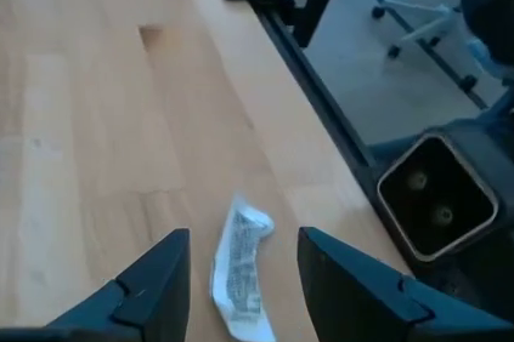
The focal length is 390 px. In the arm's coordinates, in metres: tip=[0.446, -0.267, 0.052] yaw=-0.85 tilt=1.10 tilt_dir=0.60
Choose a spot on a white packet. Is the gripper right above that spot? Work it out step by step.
White packet: pixel (235, 291)
Spot straight below the gripper: (203, 311)
Gap right in the picture ~ 0.012 m
Gap up in the picture ~ 0.007 m
Picture right, in the arm's axes = (cos(yaw), sin(yaw)) = (cos(-0.85), sin(-0.85)) = (0.660, -0.751)
Picture up, in the arm's axes = (-sin(yaw), cos(yaw)) = (0.751, 0.660)
Move = gap right * picture right + gap up * picture up = 0.012 * (0.660, -0.751) + 0.007 * (0.751, 0.660) = (0.013, -0.004) m
New position = tip + move = (0.446, -0.267) + (0.013, -0.004) = (0.459, -0.271) m
Distance to move = sqrt(0.013**2 + (-0.004)**2) = 0.014 m
Lined up (within 0.02 m)? 0.014 < 0.02, so yes
